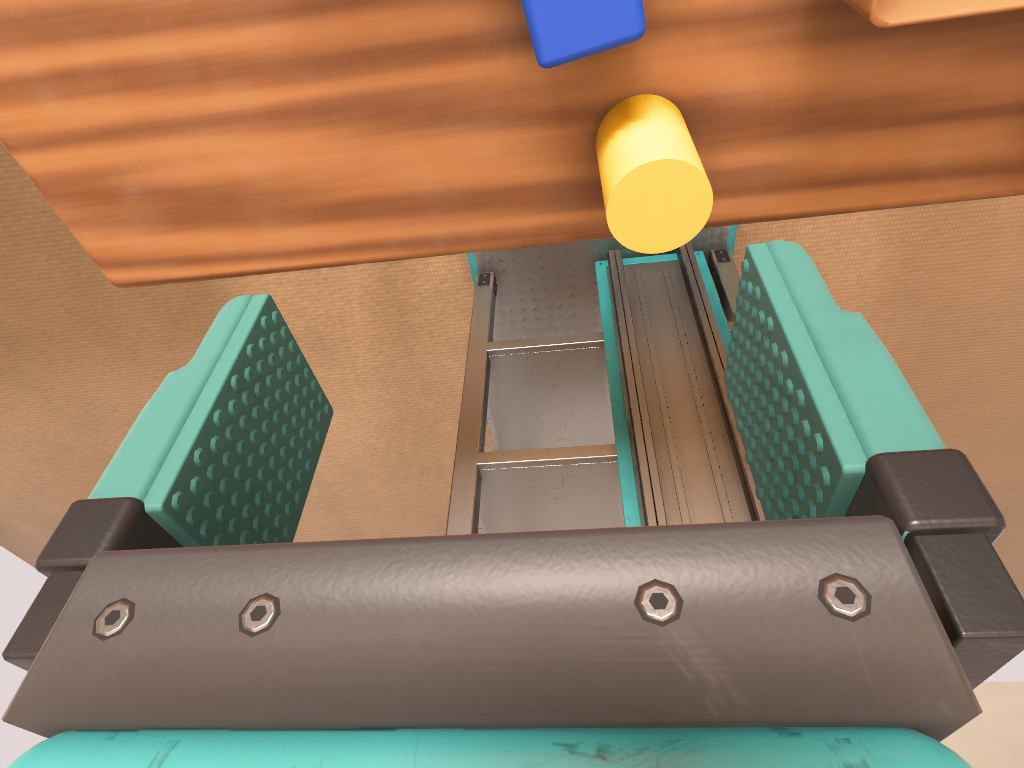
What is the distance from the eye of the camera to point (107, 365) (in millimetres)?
1734

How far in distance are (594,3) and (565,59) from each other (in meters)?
0.03

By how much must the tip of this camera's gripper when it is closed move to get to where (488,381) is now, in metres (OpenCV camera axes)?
(-0.043, 0.005, 0.961)

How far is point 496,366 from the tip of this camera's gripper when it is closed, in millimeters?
1007

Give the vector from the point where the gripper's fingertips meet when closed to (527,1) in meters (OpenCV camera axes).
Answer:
(0.008, -0.186, 0.173)

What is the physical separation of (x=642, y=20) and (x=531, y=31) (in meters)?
0.06

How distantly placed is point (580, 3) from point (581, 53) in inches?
0.93

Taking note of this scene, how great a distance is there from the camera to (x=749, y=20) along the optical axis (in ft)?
1.15

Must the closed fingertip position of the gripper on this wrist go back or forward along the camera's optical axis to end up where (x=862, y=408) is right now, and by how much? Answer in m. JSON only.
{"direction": "back", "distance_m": 0.051}

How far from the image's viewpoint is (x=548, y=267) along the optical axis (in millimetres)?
1272

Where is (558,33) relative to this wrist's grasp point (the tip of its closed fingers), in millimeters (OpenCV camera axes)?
(25, -175, 183)

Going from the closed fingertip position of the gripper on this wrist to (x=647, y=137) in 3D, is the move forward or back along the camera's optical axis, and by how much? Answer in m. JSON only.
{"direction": "forward", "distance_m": 0.210}

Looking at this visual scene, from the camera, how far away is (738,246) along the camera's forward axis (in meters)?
1.38

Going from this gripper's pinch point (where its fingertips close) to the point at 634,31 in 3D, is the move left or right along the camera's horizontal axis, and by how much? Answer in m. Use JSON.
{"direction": "right", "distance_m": 0.065}

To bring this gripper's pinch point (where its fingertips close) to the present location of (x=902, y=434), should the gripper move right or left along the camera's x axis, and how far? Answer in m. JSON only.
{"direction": "right", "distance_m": 0.051}

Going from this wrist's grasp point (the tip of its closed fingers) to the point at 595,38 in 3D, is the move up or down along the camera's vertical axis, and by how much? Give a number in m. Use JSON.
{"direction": "up", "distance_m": 0.173}

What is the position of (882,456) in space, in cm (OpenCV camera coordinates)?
(4.6, 0.9, 7.4)

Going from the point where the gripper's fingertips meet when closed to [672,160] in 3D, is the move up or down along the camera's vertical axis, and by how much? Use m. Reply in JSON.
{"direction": "up", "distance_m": 0.111}

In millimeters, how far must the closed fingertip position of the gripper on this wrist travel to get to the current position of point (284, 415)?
51

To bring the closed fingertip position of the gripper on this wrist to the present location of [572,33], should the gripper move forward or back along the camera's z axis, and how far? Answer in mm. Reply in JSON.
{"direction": "forward", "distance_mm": 182}
